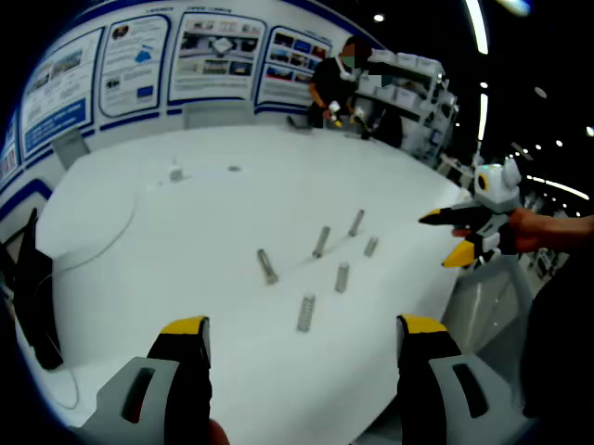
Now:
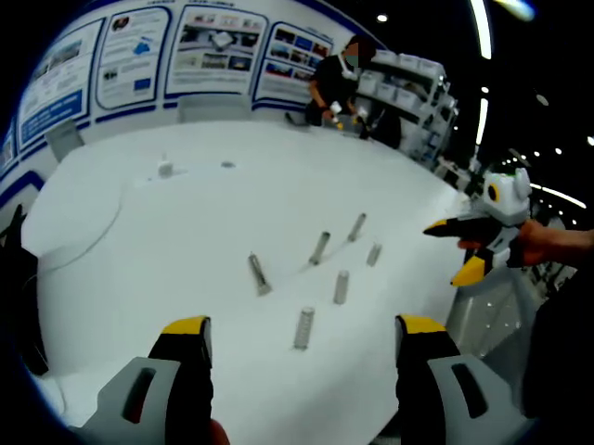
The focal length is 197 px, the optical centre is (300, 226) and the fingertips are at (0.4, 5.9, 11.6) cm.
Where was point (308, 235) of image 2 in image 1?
[309, 231]
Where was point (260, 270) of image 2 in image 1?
[267, 263]
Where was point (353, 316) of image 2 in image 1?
[353, 303]
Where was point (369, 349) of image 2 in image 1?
[368, 333]
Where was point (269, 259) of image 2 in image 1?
[275, 253]
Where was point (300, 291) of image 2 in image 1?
[304, 281]
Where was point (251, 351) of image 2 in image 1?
[259, 335]
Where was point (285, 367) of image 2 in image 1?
[288, 349]
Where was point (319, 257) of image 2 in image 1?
[321, 250]
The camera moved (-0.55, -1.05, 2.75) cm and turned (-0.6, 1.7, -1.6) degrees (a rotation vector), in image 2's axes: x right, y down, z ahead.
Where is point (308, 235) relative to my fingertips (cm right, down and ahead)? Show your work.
Match in image 1: (309, 231)
Lens distortion: small
Without the rotation = (309, 231) rotated by (0.6, -1.7, 1.6) degrees = (303, 229)
Disparity in y = 229 - 235 = -6 px, too small to triangulate
Estimated depth ≈ 34.5 cm
Right of the camera = (x - centre x) · depth / focal length = (308 - 300) · 34.5 / 197 = 1.4 cm
Down from the camera = (y - centre y) · depth / focal length = (235 - 226) · 34.5 / 197 = 1.6 cm
Offset = (right, down, depth) - fingertips = (1.4, 1.6, 34.5) - (0.4, 5.9, 11.6) = (1.0, -4.3, 22.9) cm
Would the fingertips close on that exact spot? no
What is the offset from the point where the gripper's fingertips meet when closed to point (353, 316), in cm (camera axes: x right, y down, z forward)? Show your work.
Match in image 1: (353, 303)
Lens distortion: too large to triangulate
Estimated depth ≈ 23.9 cm
Right of the camera ≈ 7.1 cm
Down from the camera ≈ 12.1 cm
Offset = (right, down, depth) - fingertips = (7.1, 12.1, 23.9) - (0.4, 5.9, 11.6) = (6.7, 6.2, 12.3) cm
Would the fingertips close on that exact spot? no
